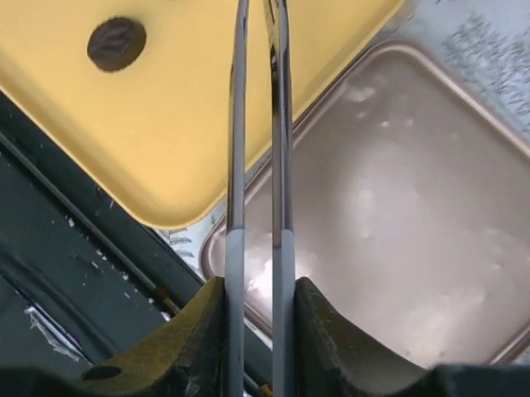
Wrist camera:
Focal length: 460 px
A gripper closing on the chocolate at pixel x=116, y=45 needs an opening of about 0.035 m.
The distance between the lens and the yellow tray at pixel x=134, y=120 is 0.281 m.
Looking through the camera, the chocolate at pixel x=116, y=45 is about 0.262 m away.
